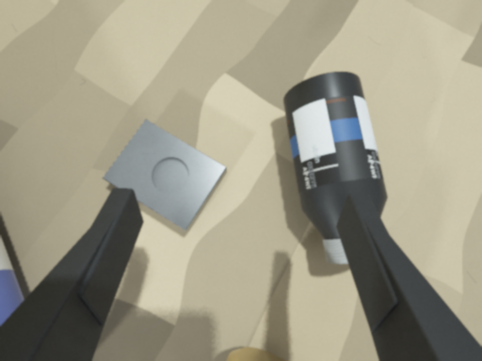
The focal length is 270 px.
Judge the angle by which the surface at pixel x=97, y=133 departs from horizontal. about 0°
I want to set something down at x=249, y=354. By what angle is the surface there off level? about 90°
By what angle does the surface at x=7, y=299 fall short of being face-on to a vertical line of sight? about 89°
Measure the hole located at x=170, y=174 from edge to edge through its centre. about 0.9 in
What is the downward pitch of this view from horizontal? about 79°
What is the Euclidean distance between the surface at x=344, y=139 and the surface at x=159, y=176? about 4.4 in
